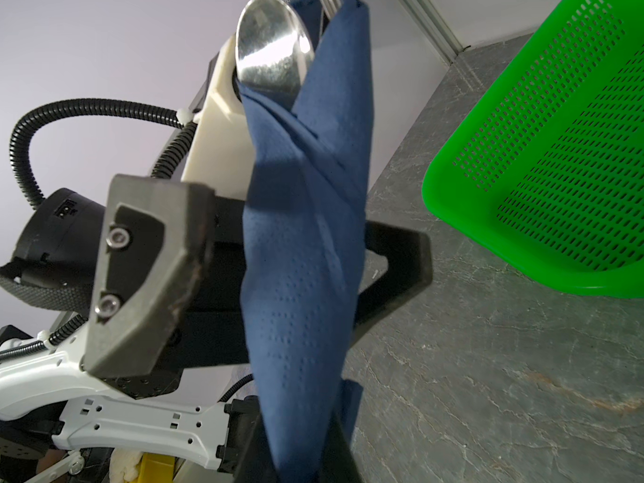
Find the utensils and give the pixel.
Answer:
(272, 50)

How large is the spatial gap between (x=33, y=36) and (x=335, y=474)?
2.297ft

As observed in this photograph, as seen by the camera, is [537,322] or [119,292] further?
[537,322]

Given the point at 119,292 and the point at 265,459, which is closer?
the point at 265,459

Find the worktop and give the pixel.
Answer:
[523, 397]

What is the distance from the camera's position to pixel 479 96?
0.593m

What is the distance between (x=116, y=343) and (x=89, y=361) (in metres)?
0.016

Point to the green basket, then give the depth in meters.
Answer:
(571, 127), 0.424 meters

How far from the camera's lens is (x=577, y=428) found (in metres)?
0.297

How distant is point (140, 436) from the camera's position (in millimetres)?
350

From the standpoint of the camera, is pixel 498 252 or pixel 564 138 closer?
pixel 498 252

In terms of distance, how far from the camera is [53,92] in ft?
1.580

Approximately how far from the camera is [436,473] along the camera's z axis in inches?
14.09

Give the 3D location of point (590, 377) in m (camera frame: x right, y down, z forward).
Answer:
(0.234, 0.112, 0.306)

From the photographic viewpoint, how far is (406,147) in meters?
0.687

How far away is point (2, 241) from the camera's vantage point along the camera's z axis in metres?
0.502

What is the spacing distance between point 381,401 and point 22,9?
2.530 ft

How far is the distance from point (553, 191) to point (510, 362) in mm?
198

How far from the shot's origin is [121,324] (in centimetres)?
8.6

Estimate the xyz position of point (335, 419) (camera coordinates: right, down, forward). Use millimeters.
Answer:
(3, 41, 82)
